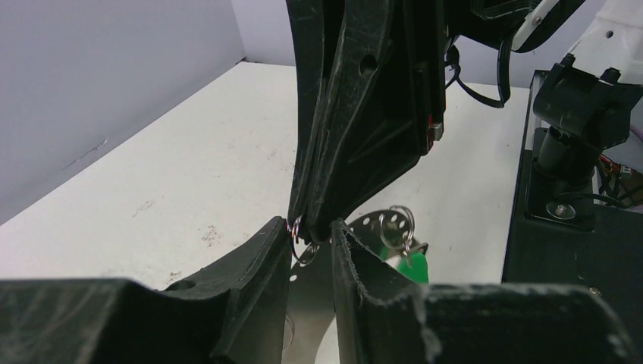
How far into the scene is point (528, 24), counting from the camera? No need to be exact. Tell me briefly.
Estimated at 21cm.
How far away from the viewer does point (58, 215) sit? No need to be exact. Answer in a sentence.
That's 52cm.
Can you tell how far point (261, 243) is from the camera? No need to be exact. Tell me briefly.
Looks like 11cm.
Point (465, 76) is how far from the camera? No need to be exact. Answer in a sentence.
It's about 71cm away.
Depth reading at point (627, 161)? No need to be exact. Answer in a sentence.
The camera is 45cm from point (627, 161).
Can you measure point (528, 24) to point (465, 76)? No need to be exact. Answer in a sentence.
It's about 54cm.
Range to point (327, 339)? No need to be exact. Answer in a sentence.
It's roughly 32cm from the lens.
